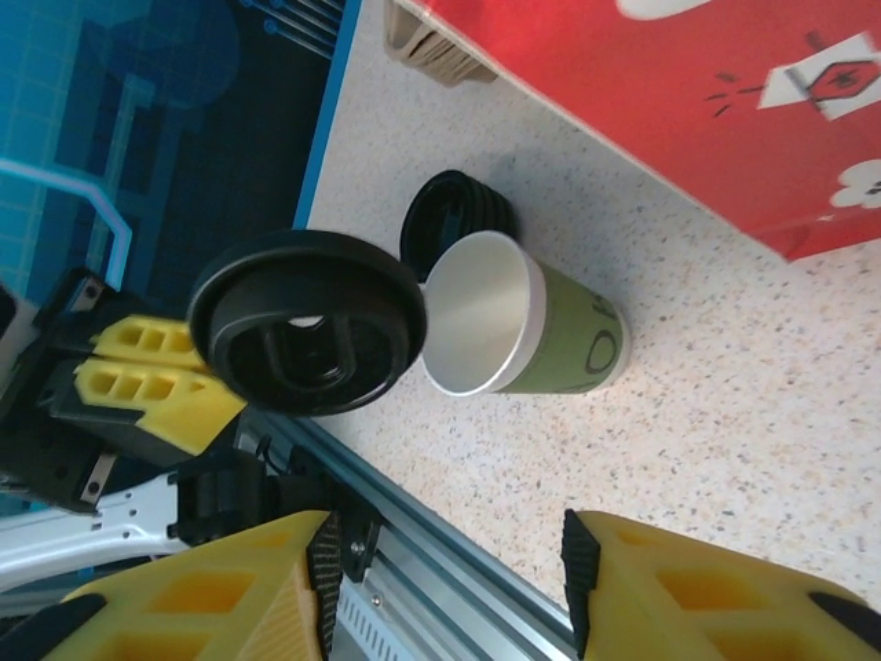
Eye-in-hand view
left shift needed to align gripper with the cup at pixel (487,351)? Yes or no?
no
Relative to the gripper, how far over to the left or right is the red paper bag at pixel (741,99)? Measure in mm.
86 mm to the right
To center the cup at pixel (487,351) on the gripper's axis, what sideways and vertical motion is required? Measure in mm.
25 mm to the right; 81 mm down
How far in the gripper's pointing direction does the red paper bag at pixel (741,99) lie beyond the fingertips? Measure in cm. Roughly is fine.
10 cm
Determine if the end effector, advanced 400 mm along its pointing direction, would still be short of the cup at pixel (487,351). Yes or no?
no
